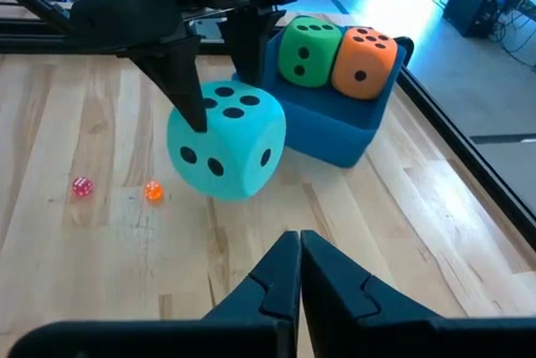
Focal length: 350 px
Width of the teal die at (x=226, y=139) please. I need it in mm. 102 mm
